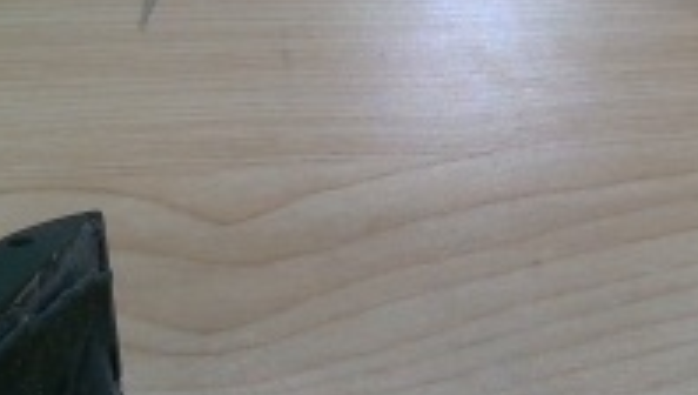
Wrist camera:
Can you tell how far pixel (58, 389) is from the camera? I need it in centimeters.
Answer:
Roughly 7.9 centimeters.
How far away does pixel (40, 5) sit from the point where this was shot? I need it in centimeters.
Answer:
Somewhere near 19.7 centimeters.
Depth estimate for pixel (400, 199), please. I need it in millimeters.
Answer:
It's roughly 154 millimeters from the lens.
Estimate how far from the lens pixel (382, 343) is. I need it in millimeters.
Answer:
That's 131 millimeters.
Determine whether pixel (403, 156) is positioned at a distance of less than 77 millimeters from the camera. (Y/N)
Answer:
N
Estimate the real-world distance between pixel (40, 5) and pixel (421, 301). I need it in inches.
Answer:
5.0 inches
